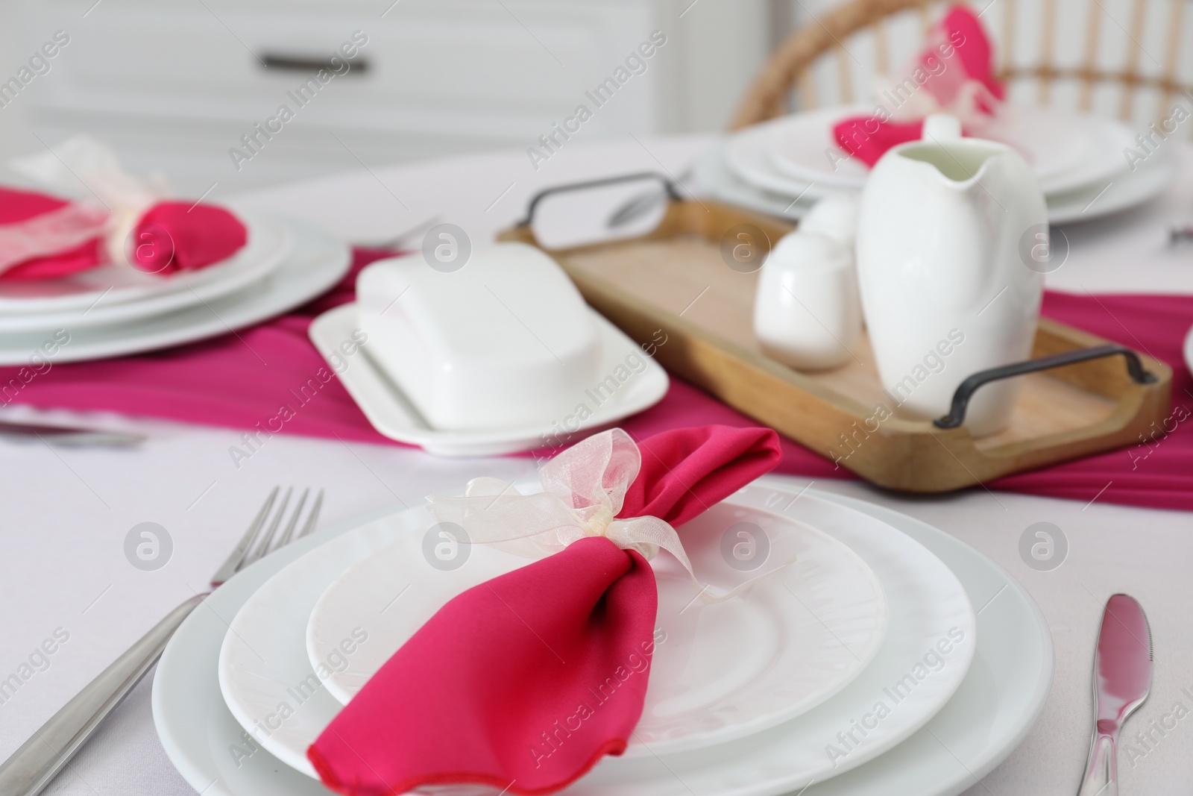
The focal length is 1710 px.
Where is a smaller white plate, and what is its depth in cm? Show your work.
Location: (496, 439)
Edges: (343, 382), (658, 400)
Apparent size = √((658 − 343)² + (400 − 382)²) = 316 px
True size ≈ 13.7 cm
Distance = focal length × true size ÷ apparent size = 1710 × 13.7 ÷ 316 = 74.1 cm
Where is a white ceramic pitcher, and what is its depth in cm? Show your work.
Location: (948, 270)
Edges: (951, 117), (970, 432)
Apparent size = √((970 − 951)² + (432 − 117)²) = 316 px
True size ≈ 12.7 cm
Distance = focal length × true size ÷ apparent size = 1710 × 12.7 ÷ 316 = 68.7 cm
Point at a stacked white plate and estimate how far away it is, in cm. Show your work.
Location: (1036, 133)
Edges: (699, 165), (1172, 161)
Apparent size = √((1172 − 699)² + (165 − 161)²) = 473 px
True size ≈ 27.6 cm
Distance = focal length × true size ÷ apparent size = 1710 × 27.6 ÷ 473 = 99.8 cm
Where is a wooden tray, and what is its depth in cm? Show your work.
Location: (852, 392)
Edges: (499, 239), (1138, 439)
Apparent size = √((1138 − 499)² + (439 − 239)²) = 670 px
True size ≈ 29.3 cm
Distance = focal length × true size ÷ apparent size = 1710 × 29.3 ÷ 670 = 74.8 cm
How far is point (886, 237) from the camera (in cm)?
69.6
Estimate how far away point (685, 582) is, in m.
0.582
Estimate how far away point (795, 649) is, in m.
0.539
